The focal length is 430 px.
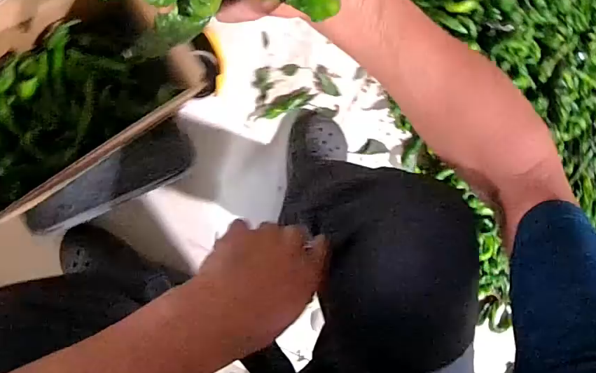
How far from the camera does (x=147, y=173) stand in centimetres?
61.0

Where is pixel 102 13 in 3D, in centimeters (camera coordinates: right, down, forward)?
(-22.9, -20.5, 44.3)

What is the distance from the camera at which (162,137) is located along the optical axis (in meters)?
0.605

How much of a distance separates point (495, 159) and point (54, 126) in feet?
1.489

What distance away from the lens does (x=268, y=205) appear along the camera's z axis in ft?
2.509

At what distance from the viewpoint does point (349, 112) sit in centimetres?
80.3

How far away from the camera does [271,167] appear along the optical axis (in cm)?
76.1

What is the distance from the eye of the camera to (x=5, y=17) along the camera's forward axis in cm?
31.3

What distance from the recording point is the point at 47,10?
373 mm

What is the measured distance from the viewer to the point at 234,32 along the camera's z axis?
2.349 ft

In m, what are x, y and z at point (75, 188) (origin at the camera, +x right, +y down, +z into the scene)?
(-0.317, 0.008, 0.557)

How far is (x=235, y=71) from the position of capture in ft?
2.357

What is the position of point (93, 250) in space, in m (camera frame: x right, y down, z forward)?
(-0.321, 0.110, 0.629)
